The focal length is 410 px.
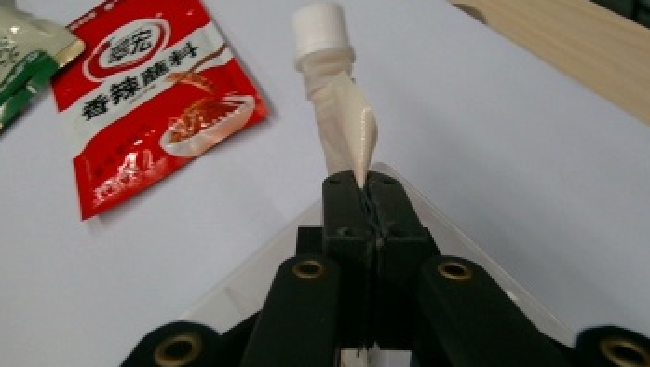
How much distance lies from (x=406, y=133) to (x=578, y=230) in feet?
0.393

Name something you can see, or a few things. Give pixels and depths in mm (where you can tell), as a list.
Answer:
- white spout pouch (339, 105)
- red sauce packet (155, 90): 322 mm

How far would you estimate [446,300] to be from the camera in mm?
63

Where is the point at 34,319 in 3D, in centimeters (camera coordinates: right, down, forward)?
(-19.9, 9.3, 27.5)

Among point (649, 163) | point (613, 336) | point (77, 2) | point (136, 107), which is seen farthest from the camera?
point (77, 2)

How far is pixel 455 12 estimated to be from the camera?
321mm

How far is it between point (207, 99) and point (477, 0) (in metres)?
0.246

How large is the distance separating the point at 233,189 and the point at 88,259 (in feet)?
0.378

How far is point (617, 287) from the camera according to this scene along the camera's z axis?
225mm

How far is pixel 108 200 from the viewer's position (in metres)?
0.292

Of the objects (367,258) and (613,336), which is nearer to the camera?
(613,336)

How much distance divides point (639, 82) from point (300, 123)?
24.8cm

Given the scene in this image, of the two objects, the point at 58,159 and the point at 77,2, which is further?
the point at 77,2

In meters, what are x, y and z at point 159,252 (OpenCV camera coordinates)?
(-0.115, 0.048, 0.279)

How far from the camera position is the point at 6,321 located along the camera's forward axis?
0.278m

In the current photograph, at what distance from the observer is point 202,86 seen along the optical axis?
12.31 inches

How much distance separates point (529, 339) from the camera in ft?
0.179

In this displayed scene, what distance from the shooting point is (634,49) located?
305 millimetres
